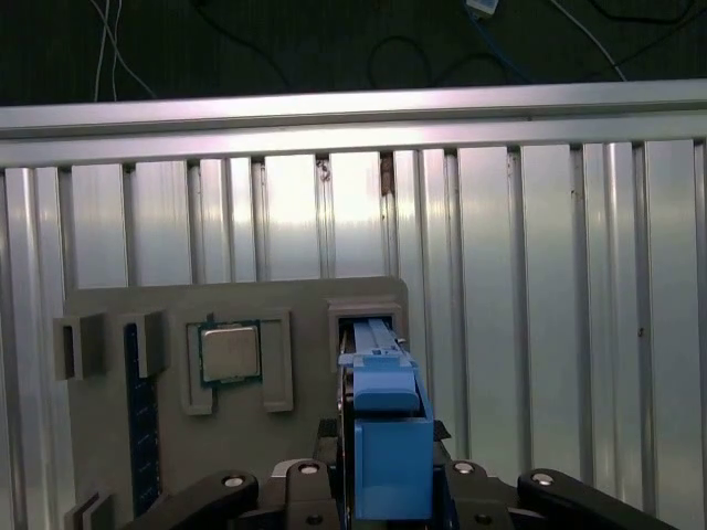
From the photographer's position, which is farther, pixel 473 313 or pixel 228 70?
pixel 228 70

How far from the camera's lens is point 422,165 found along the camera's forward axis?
275mm

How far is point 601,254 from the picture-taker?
0.913 ft

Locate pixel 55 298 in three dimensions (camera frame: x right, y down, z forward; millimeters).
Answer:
(-184, 18, 271)

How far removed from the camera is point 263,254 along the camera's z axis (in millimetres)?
275

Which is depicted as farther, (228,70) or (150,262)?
(228,70)

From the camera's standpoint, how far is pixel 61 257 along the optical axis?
0.889ft

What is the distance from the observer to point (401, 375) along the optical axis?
0.424 ft

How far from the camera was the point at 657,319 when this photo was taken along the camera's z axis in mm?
279

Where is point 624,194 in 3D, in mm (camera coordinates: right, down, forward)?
(175, -48, 277)

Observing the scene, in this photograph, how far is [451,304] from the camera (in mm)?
277

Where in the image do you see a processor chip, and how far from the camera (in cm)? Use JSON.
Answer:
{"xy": [230, 350], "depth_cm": 25.6}

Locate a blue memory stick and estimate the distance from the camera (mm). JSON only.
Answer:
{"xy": [136, 419], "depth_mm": 246}

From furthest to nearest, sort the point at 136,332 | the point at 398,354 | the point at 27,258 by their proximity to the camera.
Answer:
the point at 27,258
the point at 136,332
the point at 398,354

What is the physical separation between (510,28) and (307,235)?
3.665 feet

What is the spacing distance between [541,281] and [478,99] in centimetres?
12.1

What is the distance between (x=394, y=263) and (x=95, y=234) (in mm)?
188

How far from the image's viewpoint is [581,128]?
0.900ft

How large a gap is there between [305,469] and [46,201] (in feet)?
0.837
